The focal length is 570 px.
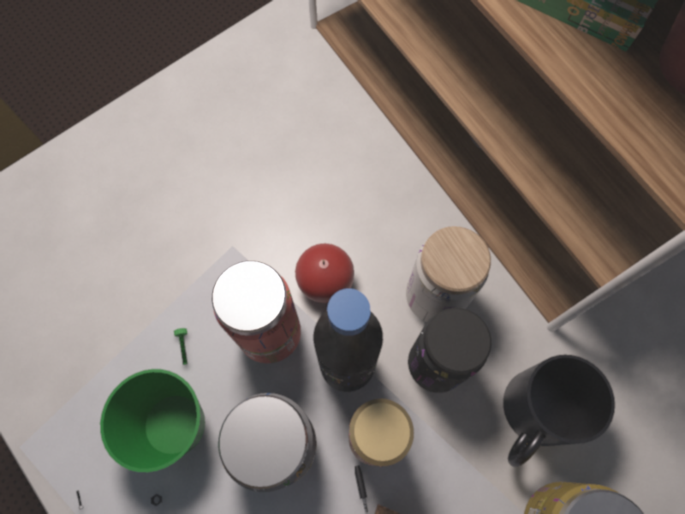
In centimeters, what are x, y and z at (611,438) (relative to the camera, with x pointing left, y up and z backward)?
(-27.9, -18.7, -59.0)

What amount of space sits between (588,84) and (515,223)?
26.8cm

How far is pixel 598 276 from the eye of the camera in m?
0.503

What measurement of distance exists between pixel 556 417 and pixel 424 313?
17.3cm

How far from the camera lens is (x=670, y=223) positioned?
0.520m

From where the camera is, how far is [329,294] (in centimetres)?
59.7

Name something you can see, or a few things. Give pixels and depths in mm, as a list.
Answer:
- plug (360, 487): 566 mm
- cup (151, 421): 591 mm
- jar (266, 443): 487 mm

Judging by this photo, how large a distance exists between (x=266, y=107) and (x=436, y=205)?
0.819ft

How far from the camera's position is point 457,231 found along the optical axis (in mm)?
531

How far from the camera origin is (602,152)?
54.5 cm

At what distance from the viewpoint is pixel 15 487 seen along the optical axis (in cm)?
136.3

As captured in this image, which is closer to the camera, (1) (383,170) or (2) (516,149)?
(2) (516,149)

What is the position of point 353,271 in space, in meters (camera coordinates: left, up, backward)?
(-0.011, -0.015, -0.610)

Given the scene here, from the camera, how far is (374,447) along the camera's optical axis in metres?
0.458

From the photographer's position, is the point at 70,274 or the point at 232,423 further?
the point at 70,274

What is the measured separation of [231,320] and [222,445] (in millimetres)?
108

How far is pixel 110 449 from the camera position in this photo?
1.677ft
